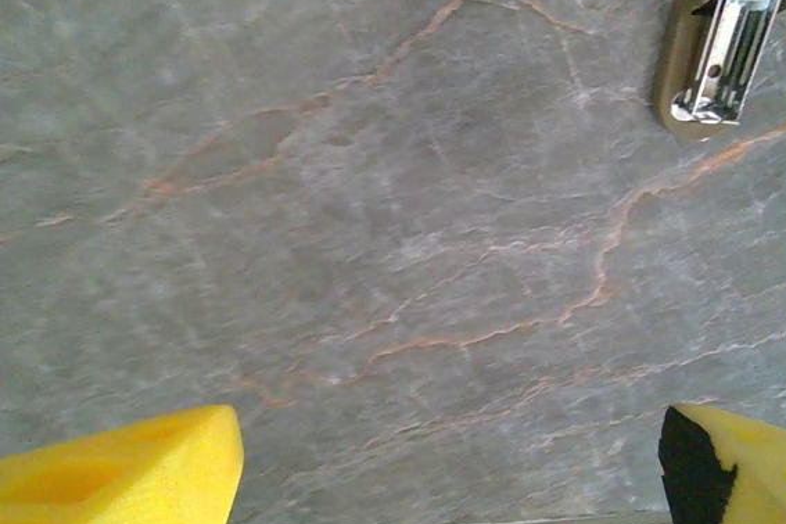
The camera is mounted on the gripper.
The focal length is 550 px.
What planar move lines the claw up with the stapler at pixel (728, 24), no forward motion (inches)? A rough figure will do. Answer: Go 3 inches right and 2 inches up.
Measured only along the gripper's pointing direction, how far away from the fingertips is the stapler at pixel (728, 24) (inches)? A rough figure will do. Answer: 4 inches more.
